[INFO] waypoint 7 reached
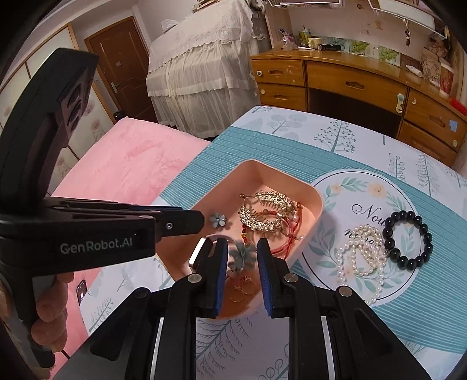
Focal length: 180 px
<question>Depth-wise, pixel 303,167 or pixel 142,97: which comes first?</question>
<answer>pixel 303,167</answer>
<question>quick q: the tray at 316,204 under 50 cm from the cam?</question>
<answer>yes</answer>
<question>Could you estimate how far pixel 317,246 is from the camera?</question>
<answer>19.6 cm</answer>
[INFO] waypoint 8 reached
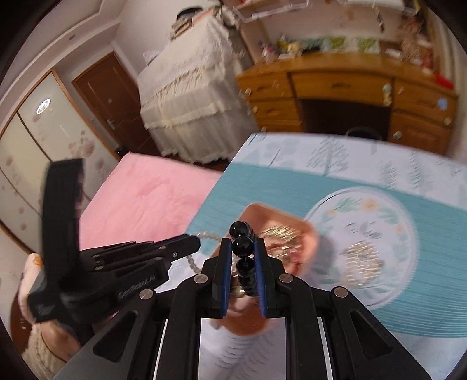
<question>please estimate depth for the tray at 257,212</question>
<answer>30.9 cm</answer>
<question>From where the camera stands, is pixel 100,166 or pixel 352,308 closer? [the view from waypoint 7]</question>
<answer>pixel 352,308</answer>
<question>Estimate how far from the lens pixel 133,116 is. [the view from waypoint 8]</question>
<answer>241.9 cm</answer>
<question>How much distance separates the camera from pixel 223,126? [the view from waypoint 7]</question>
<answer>132.2 cm</answer>
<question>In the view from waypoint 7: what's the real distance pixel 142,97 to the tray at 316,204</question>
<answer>326.8 cm</answer>
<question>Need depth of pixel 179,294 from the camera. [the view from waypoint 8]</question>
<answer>6.6 cm</answer>
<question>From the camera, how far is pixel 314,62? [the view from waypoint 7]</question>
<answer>59.2 cm</answer>
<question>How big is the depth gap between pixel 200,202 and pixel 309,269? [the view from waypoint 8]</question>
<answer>38.1 cm</answer>
